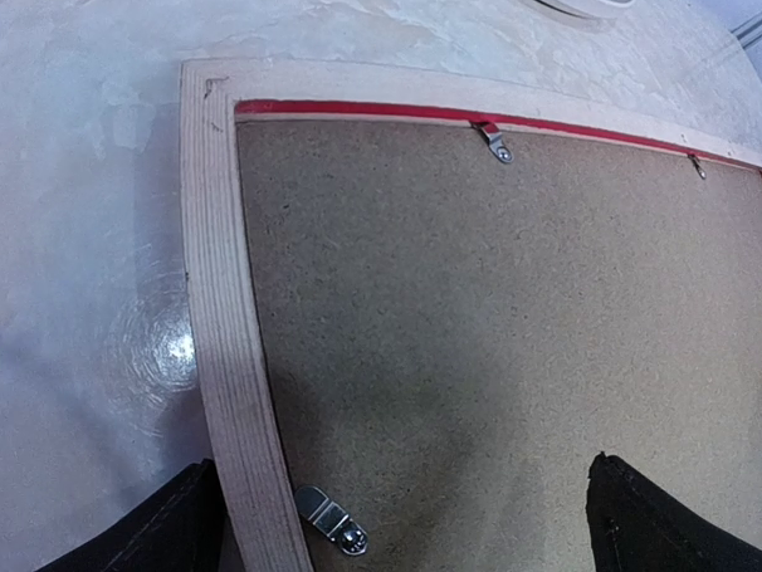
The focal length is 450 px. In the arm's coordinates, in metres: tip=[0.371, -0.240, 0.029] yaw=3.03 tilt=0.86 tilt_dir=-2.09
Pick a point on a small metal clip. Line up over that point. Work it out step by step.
Small metal clip: pixel (316, 508)
Spot straight below the gripper: (383, 483)
Gap right in the image ≈ -0.019 m
Gap up in the image ≈ -0.005 m
Image right, in the arm's axes = (cos(yaw), sin(yaw)) = (cos(3.03), sin(3.03)) = (-0.994, 0.111)
Image up, in the arm's axes = (-sin(yaw), cos(yaw)) = (-0.111, -0.994)
Move = gap right × image right + gap up × image up = -0.019 × (-0.994, 0.111) + (-0.005) × (-0.111, -0.994) = (0.019, 0.003) m
Target = tip + move = (0.371, -0.240) + (0.019, 0.003) = (0.390, -0.237) m
Distance to move = √(0.019² + 0.003²) = 0.019 m
Already lined up (within 0.02 m)? 0.019 < 0.02, so yes
